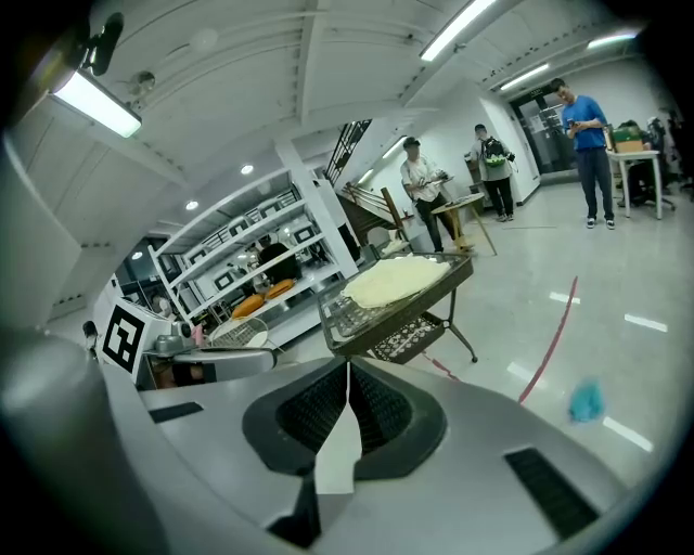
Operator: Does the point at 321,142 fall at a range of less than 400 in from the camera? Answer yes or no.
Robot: Yes.
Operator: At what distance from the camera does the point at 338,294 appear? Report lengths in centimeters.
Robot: It's about 92.7 cm away.
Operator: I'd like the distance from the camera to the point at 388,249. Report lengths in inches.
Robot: That's 83.5 in.
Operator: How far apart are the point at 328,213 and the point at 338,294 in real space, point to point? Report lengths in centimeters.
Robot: My estimate is 161.6 cm.
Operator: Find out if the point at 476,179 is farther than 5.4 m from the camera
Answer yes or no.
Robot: No.
